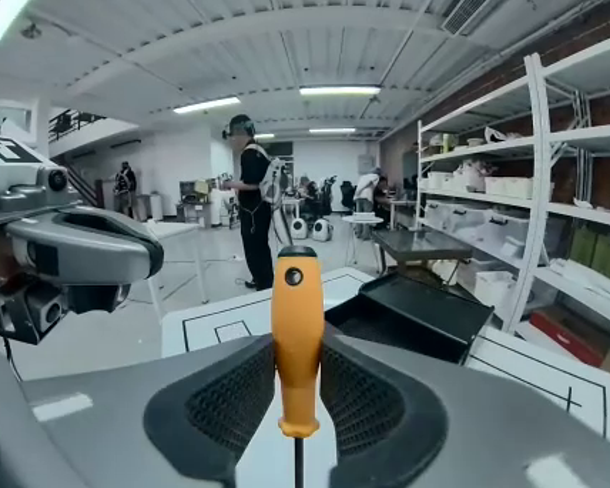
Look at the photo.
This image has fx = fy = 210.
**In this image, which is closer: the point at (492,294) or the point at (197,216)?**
That's the point at (492,294).

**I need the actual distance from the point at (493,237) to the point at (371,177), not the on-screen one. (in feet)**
The distance is about 8.4 feet.

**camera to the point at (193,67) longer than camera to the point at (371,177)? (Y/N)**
N

